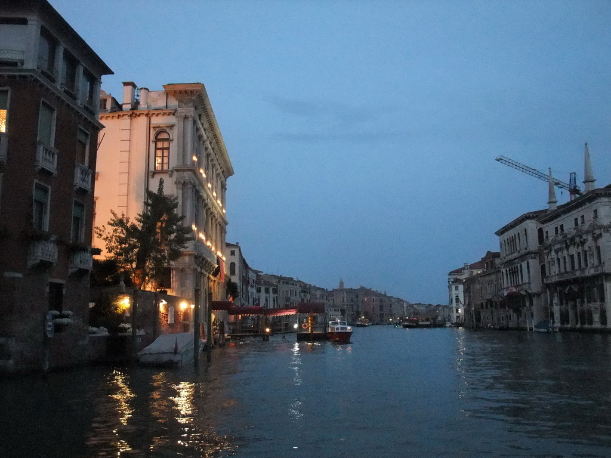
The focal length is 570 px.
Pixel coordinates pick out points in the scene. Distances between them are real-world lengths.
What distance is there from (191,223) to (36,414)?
26.3 metres

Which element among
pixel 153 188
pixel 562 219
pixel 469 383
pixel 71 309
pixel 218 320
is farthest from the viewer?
pixel 562 219

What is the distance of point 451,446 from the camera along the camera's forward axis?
8961 millimetres

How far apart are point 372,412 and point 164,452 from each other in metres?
5.17

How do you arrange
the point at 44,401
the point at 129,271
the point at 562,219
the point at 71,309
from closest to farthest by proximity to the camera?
1. the point at 44,401
2. the point at 71,309
3. the point at 129,271
4. the point at 562,219

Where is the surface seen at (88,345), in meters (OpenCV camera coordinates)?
(-8.36, 4.48, 21.88)

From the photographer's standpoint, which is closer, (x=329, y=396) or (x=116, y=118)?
(x=329, y=396)

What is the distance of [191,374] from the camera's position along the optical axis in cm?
2064

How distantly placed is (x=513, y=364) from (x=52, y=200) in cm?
1878

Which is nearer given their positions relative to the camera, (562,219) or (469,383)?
(469,383)

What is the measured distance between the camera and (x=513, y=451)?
855cm

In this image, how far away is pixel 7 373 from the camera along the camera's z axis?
16.6 metres

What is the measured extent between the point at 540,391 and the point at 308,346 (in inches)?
1131

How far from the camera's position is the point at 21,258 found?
17578mm

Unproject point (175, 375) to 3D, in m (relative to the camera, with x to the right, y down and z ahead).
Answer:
(-4.60, 5.17, 20.09)

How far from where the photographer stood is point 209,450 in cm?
858

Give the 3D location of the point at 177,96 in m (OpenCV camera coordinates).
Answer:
(-8.64, -8.92, 38.41)

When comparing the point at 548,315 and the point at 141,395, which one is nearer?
the point at 141,395

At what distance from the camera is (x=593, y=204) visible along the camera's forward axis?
52.7m

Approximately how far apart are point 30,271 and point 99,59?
948cm

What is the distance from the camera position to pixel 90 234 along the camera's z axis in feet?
73.5

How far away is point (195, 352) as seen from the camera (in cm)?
2381

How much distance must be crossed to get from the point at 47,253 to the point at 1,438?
986cm
